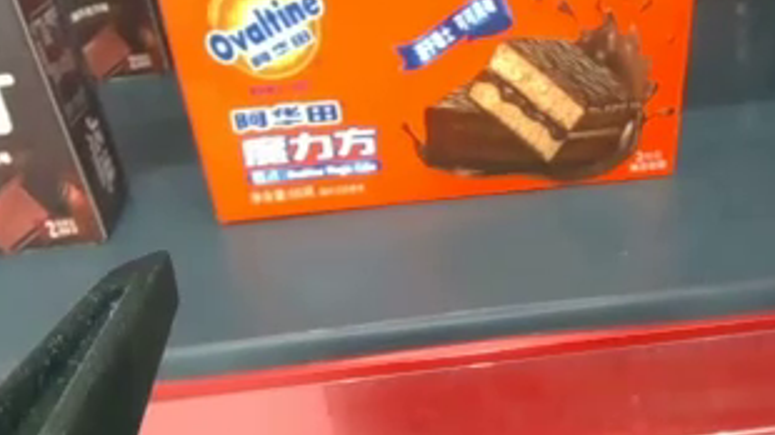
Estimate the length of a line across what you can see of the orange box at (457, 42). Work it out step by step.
Physical span ≈ 17.3 cm
Opposite edges: (178, 71), (690, 18)
Apparent span = sqrt((690 - 178)^2 + (71 - 18)^2) = 515 px
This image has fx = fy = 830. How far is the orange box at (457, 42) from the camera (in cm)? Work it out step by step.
Depth = focal length * physical span / apparent span = 830 * 17.3 / 515 = 27.9 cm
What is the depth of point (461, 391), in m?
0.250
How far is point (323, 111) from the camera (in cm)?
28.7
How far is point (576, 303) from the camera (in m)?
0.258
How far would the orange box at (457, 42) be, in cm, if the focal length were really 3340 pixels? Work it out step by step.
Depth = focal length * physical span / apparent span = 3340 * 17.3 / 515 = 112.2 cm
